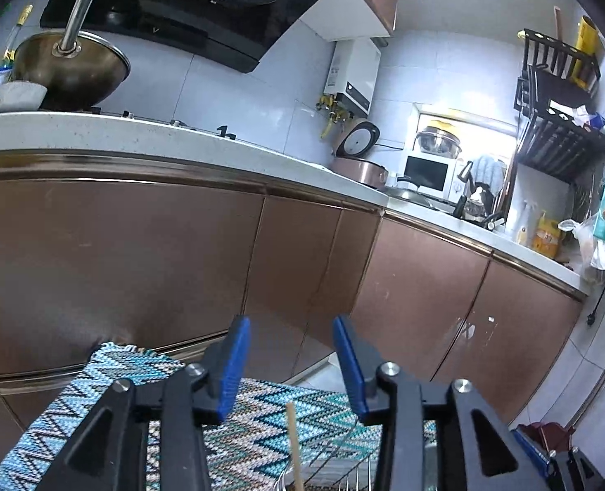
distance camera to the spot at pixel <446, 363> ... 0.77 meters
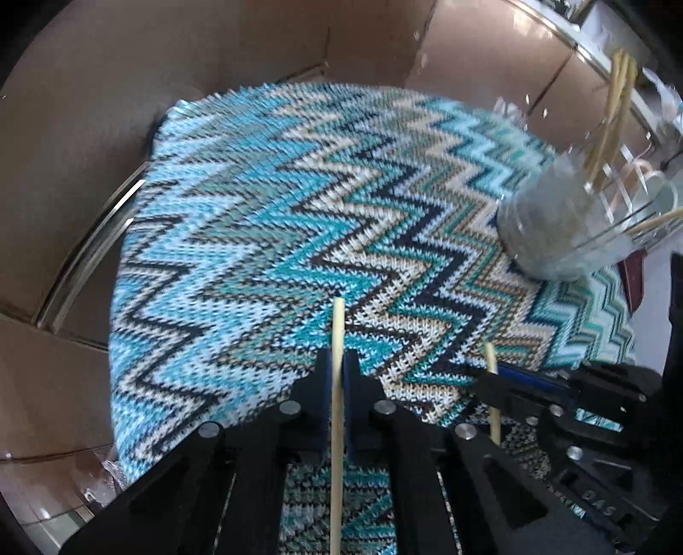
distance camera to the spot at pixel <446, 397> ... 0.14 meters
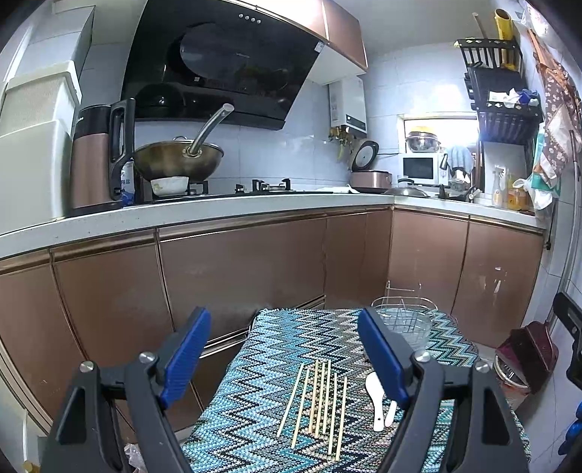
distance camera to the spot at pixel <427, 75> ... 1.28 meters
